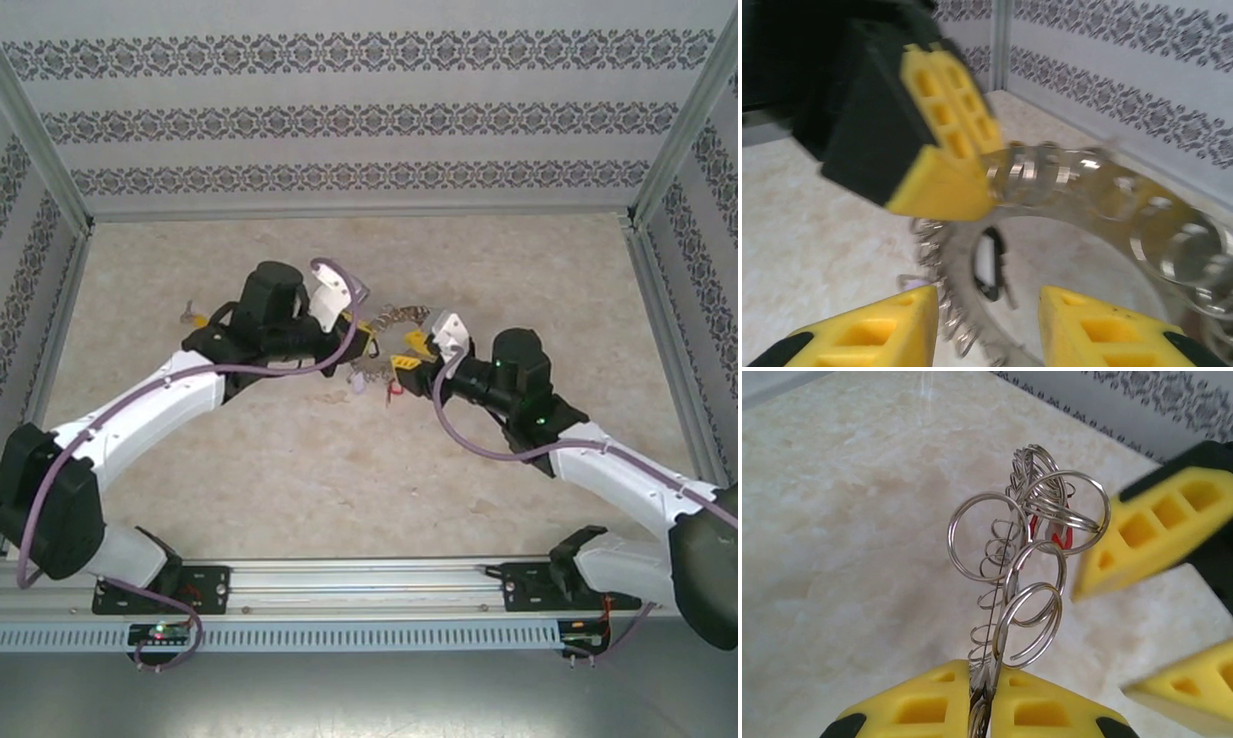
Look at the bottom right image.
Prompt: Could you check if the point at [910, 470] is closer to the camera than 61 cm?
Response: Yes

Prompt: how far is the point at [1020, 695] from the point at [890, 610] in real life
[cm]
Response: Around 27 cm, point to point.

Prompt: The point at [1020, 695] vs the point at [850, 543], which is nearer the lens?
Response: I'd say the point at [1020, 695].

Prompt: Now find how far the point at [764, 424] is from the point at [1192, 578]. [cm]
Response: ~58 cm

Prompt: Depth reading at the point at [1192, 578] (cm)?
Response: It's roughly 43 cm from the lens.

